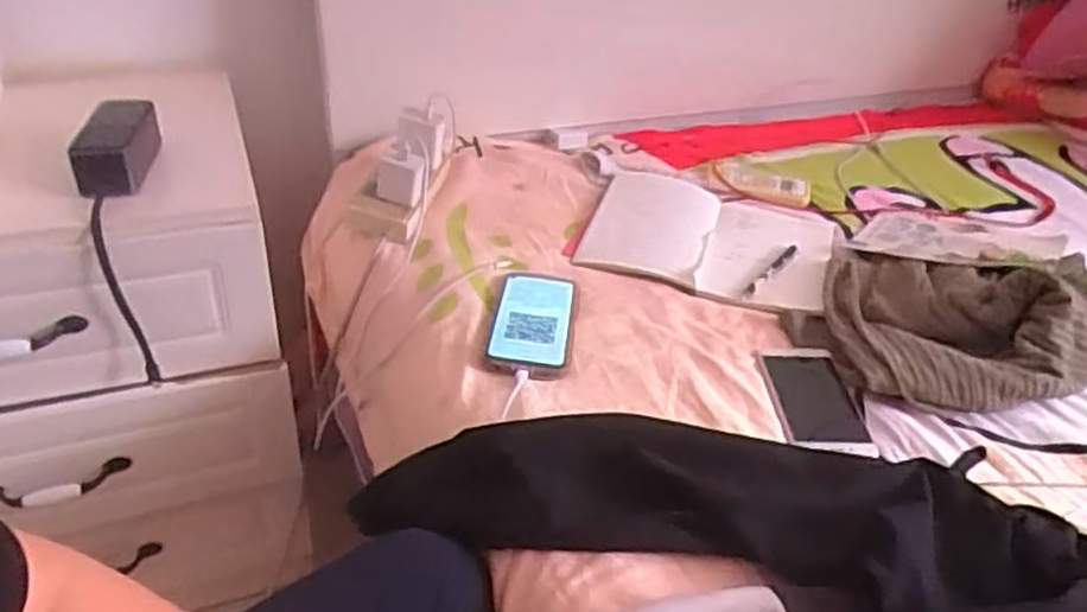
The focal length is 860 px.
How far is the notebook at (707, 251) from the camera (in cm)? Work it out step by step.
Opposite edges: (592, 214), (825, 272)
Physical span across the line of sight ≈ 28.0 cm
Apparent span = √((825 - 592)² + (272 - 214)²) = 240 px
Distance from the camera = focal length · physical span / apparent span = 860 · 28.0 / 240 = 100.3 cm
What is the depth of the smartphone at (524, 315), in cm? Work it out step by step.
Opposite edges: (534, 273), (523, 367)
Physical span across the line of sight ≈ 9.3 cm
Apparent span = √((534 - 523)² + (367 - 273)²) = 95 px
Distance from the camera = focal length · physical span / apparent span = 860 · 9.3 / 95 = 84.2 cm
